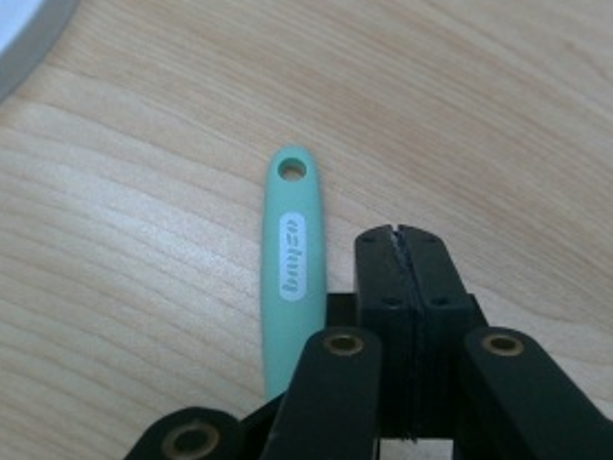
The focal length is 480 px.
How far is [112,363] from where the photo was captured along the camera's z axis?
12.9 centimetres

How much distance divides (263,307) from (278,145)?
51mm

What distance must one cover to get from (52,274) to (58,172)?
0.031 m

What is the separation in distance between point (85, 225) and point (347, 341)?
3.88 inches

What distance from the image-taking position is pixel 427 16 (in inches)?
6.64

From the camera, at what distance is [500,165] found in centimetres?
14.9

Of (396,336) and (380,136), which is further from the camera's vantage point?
(380,136)

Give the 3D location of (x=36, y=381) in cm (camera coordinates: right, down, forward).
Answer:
(-6.7, 3.8, 12.7)

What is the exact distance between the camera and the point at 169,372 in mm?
128

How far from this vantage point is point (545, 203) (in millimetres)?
144

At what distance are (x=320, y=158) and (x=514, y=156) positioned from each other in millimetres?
62

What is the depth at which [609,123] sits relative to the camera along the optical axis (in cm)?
15.4

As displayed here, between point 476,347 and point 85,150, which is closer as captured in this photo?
point 476,347

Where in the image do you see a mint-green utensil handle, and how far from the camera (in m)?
(292, 245), 0.131 m

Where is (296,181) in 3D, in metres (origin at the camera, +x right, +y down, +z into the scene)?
(-0.002, -0.014, 0.139)

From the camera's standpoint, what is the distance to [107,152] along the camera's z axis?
0.149 meters

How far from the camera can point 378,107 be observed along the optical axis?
0.156 meters

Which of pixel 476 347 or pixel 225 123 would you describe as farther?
pixel 225 123
